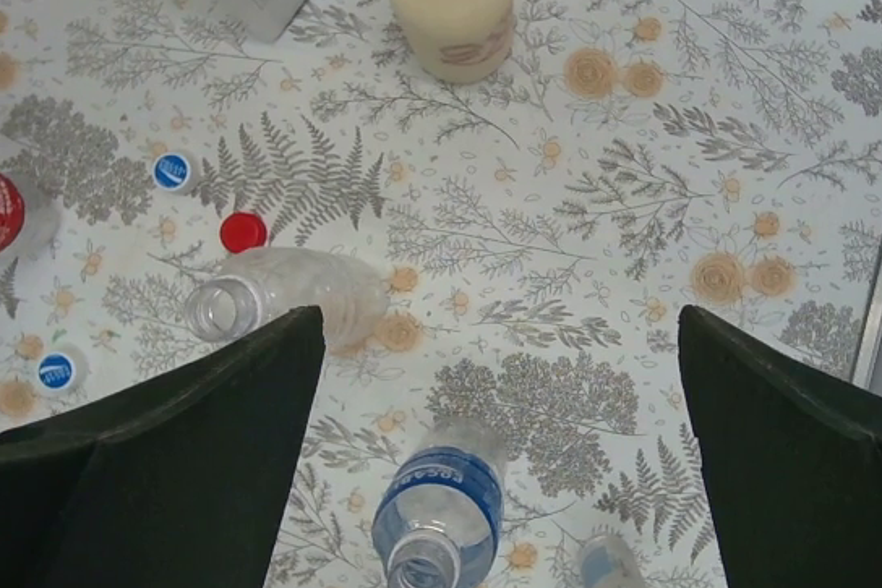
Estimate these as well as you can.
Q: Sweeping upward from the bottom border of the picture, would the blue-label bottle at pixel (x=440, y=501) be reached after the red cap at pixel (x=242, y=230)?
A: no
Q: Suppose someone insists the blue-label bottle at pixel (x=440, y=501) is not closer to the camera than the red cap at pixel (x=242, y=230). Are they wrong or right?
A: wrong
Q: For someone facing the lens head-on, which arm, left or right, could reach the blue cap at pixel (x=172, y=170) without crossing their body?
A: right
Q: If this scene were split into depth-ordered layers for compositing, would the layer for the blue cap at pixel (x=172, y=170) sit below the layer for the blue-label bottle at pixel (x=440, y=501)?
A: yes
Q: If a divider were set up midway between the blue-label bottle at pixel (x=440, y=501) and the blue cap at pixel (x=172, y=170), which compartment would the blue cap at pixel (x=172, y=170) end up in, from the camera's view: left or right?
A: left
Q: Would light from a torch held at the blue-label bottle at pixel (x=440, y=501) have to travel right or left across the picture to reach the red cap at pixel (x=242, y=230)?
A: left
